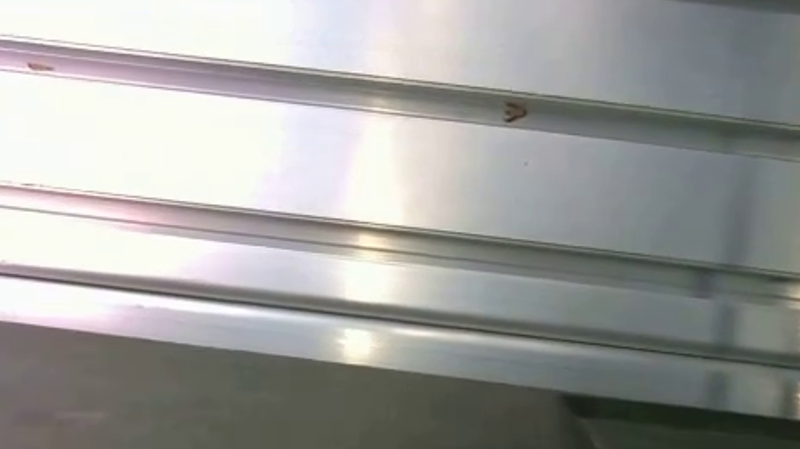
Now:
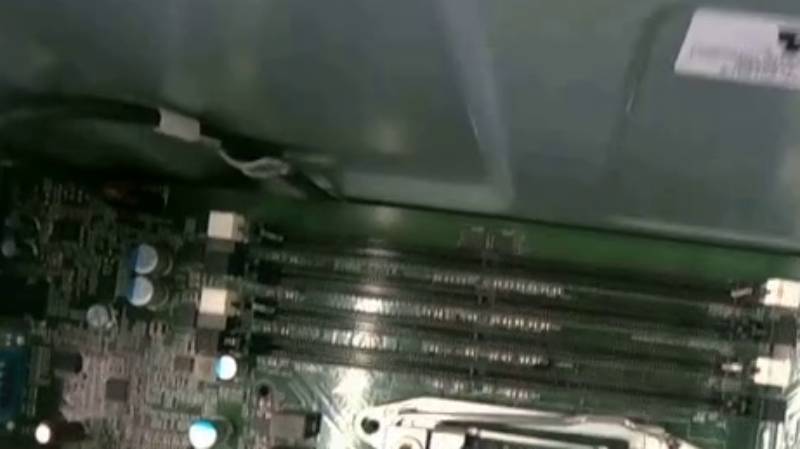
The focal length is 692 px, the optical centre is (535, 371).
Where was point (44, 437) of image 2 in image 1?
out of view
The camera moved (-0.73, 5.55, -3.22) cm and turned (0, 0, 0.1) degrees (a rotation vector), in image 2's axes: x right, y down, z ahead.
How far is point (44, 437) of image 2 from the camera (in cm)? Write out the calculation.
In image 1: out of view, so can't triangulate
Estimated depth: about 18.6 cm
